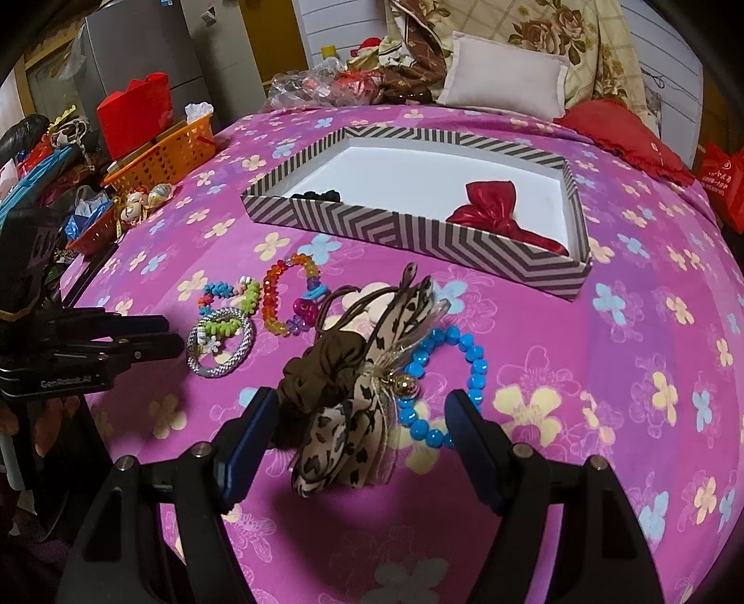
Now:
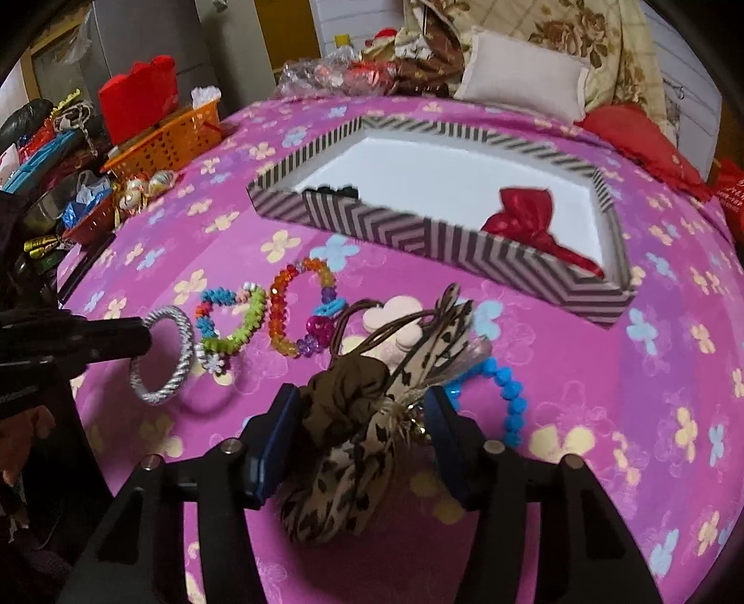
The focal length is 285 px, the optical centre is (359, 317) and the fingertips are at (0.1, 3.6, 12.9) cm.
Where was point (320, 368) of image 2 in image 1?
[307, 344]
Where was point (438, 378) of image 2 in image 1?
[407, 340]
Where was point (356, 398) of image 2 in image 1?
[341, 367]
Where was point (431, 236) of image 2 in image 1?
[400, 228]
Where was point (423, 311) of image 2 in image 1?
[389, 288]
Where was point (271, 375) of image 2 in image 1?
[264, 351]
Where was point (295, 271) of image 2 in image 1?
[284, 266]
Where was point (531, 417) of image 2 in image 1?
[494, 377]
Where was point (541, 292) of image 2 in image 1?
[504, 271]
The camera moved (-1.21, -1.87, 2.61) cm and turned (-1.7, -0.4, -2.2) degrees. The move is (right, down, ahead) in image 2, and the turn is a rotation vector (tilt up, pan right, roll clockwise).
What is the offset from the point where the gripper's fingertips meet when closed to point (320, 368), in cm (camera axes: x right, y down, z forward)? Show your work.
Match in image 1: (307, 344)
Lens distortion: small
Corrected for the turn = (307, 344) rotated by (1.7, 0.4, 2.2) degrees = (308, 333)
Disparity in y = 333 - 368 = -35 px
Pixels from centre = 333 - 317 = 16 px
Depth = (focal length * move down - pixels from centre * move ahead) / disparity = (285 * (-1.87) - 16 * 2.61) / (-35) = (-532.95 - 41.76) / (-35) = -574.71 / (-35) = 16.4 cm
Right of the camera = (x - centre x) * depth / focal length = (320 - 359) * 16.4 / 285 = -2.2 cm
Down from the camera = (y - centre y) * depth / focal length = (368 - 317) * 16.4 / 285 = 2.9 cm
Offset = (right, down, depth) - fingertips = (-2.2, 2.9, 16.4) - (0.1, 3.6, 12.9) = (-2.3, -0.7, 3.5) cm
Between the fingers? no
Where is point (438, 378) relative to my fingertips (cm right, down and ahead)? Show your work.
Match in image 1: (407, 340)
Lens distortion: small
Corrected for the turn = (407, 340) rotated by (1.7, 0.4, 2.2) degrees = (408, 333)
Disparity in y = 333 - 378 = -45 px
Pixels from centre = 333 - 317 = 16 px
Depth = (focal length * move down - pixels from centre * move ahead) / disparity = (285 * (-1.87) - 16 * 2.61) / (-45) = (-532.95 - 41.76) / (-45) = -574.71 / (-45) = 12.8 cm
Right of the camera: about 3.7 cm
Down from the camera: about 2.9 cm
Offset = (right, down, depth) - fingertips = (3.7, 2.9, 12.8) - (0.1, 3.6, 12.9) = (3.6, -0.7, -0.1) cm
Between the fingers? maybe
